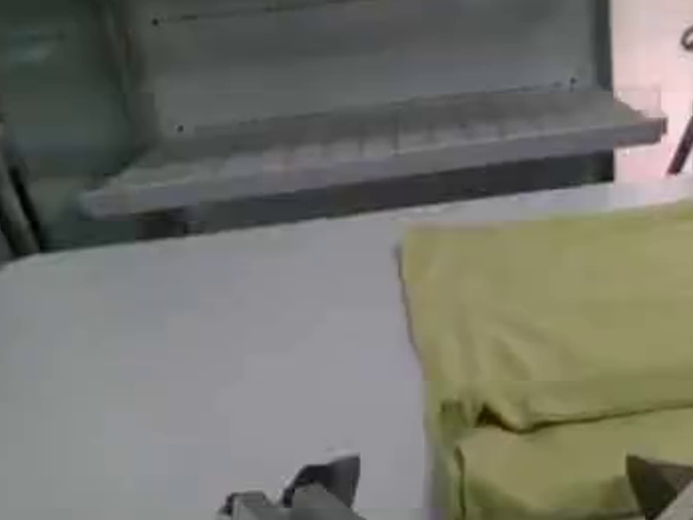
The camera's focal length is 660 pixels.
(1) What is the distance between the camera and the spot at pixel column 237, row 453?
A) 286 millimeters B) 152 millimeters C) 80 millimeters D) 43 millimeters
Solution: A)
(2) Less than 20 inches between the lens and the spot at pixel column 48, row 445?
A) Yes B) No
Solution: A)
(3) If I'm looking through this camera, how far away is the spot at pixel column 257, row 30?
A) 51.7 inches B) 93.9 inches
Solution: A)
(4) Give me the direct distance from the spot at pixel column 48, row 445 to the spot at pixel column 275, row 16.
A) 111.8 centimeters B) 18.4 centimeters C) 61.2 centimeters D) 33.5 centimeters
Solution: A)
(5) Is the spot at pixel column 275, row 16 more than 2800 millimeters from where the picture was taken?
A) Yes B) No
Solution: B)
